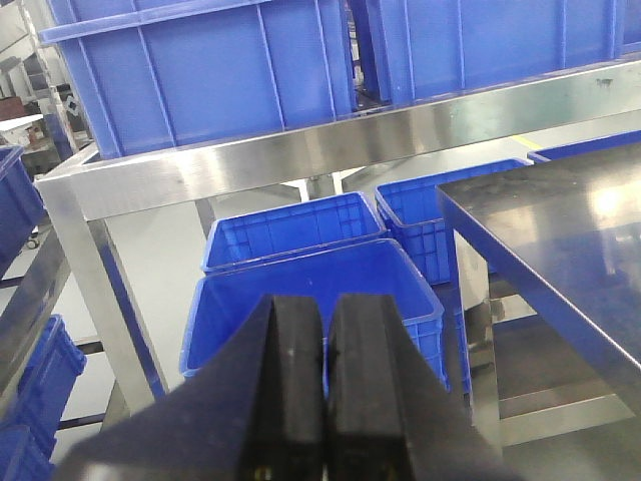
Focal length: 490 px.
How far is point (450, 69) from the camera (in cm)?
62.7
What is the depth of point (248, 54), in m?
0.579
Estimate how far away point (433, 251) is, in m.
1.120
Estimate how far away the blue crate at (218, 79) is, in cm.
56.9
